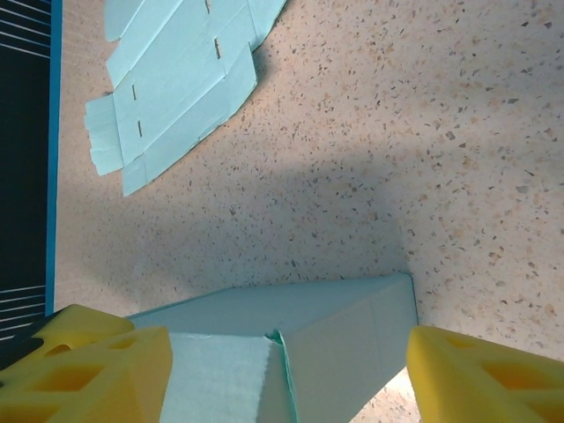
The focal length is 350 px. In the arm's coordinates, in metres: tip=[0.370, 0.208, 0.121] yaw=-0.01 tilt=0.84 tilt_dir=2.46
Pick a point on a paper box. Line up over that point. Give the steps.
Paper box: at (300, 352)
Where the gripper would land: (429, 284)
Gap right in the image ≈ -0.011 m
Gap up in the image ≈ -0.010 m
Image right, in the arm's axes = (cos(yaw), sin(yaw)) = (cos(-0.01), sin(-0.01)) = (1.000, -0.010)
Image up, in the arm's axes = (-sin(yaw), cos(yaw)) = (0.010, 1.000)
Move = gap right × image right + gap up × image up = -0.011 × (1.000, -0.010) + (-0.010) × (0.010, 1.000) = (-0.011, -0.010) m
Target = tip + move = (0.370, 0.208) + (-0.011, -0.010) = (0.359, 0.198) m
Length of the move = √((-0.011)² + (-0.010)²) = 0.015 m
Lined up before moving (within 0.02 m)? 0.015 < 0.02, so yes
